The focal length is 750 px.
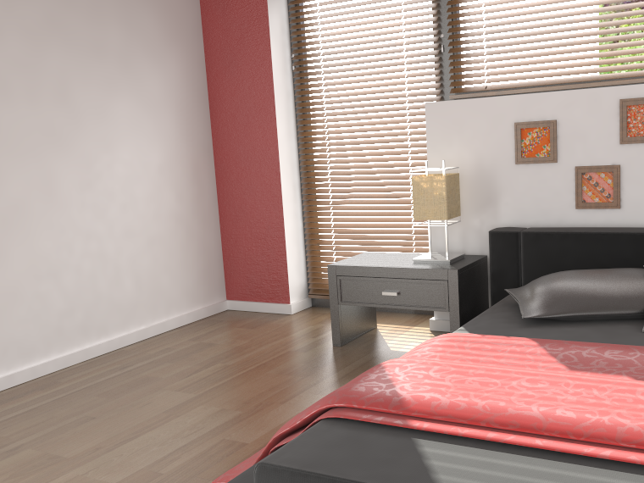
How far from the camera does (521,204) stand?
367 centimetres

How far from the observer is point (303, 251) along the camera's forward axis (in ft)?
15.6

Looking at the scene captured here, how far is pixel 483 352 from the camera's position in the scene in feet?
7.89

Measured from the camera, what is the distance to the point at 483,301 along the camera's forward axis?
371 centimetres

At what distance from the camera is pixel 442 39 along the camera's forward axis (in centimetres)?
408

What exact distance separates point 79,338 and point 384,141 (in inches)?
77.7

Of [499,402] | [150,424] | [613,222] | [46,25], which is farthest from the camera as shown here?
[46,25]

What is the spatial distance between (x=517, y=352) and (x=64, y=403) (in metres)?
1.96

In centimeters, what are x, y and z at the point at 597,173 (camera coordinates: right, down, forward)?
(128, -32, 345)

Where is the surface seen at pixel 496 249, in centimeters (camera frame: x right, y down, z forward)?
(84, 4, 357)

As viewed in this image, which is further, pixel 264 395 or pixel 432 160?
pixel 432 160

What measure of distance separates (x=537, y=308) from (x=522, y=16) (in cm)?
176

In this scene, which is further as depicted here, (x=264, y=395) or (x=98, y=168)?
(x=98, y=168)

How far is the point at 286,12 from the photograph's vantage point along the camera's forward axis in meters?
4.55

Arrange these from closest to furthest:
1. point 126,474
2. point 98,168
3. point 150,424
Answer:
1. point 126,474
2. point 150,424
3. point 98,168

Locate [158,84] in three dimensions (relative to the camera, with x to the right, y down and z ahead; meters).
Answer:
(-0.93, -0.90, 4.35)

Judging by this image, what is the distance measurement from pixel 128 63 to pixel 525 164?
219cm

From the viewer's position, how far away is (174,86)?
4451 millimetres

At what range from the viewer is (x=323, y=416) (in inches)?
79.0

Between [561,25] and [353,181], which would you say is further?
[353,181]

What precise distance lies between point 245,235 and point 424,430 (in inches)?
117

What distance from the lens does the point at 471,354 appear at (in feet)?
7.87

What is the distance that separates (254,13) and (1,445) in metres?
2.76
